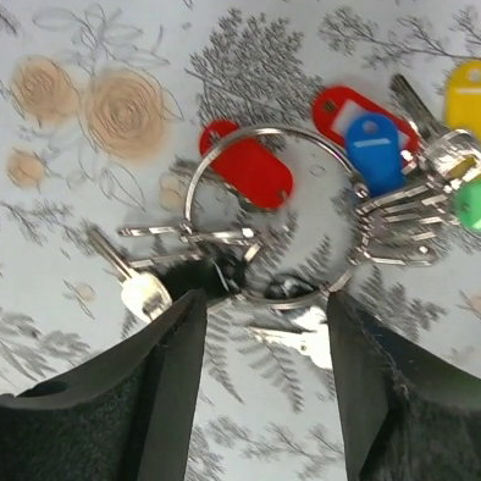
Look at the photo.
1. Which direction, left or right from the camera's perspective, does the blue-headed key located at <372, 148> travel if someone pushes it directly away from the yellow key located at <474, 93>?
left
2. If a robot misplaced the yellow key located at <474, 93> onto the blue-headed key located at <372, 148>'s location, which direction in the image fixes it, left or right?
right
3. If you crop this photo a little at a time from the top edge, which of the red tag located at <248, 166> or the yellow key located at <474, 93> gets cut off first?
the yellow key
